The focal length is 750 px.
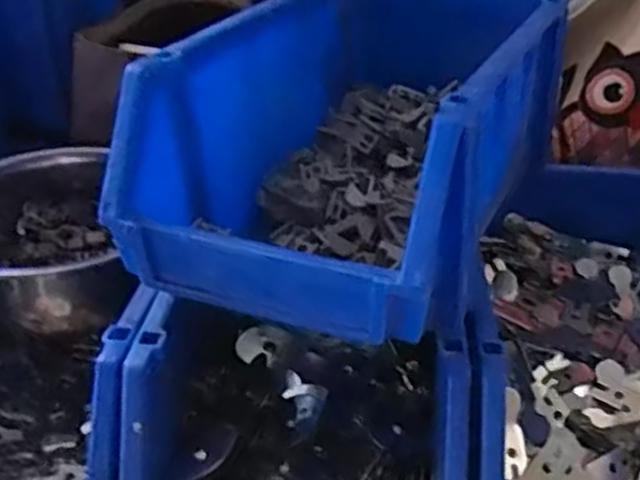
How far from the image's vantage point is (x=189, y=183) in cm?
48.6

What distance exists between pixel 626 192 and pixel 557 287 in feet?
0.386

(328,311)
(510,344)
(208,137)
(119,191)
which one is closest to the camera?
(328,311)

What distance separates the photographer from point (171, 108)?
465 mm

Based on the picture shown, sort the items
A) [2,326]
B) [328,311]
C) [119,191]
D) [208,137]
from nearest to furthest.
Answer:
[328,311] → [119,191] → [208,137] → [2,326]

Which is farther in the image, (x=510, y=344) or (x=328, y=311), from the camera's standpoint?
(x=510, y=344)

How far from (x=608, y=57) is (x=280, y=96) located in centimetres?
32.1

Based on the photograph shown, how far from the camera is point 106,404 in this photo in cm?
43.9

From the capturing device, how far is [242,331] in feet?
2.064

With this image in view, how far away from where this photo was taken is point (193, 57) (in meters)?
0.477

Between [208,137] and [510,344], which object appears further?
[510,344]

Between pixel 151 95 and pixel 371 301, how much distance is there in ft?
0.591

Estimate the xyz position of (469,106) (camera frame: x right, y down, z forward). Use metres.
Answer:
(0.077, -0.068, 0.380)

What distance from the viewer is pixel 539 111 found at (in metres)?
0.597

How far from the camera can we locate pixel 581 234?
2.297 feet

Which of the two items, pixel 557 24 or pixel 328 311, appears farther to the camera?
pixel 557 24

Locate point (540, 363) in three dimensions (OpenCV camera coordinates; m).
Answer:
(0.166, 0.093, 0.545)

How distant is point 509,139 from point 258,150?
18.6 cm

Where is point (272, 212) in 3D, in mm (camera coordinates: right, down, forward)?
(-34, -20, 557)

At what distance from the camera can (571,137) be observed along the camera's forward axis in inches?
26.63

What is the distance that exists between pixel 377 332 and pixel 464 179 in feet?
0.308

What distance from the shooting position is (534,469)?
474 millimetres

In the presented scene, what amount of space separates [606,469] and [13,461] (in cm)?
40.8
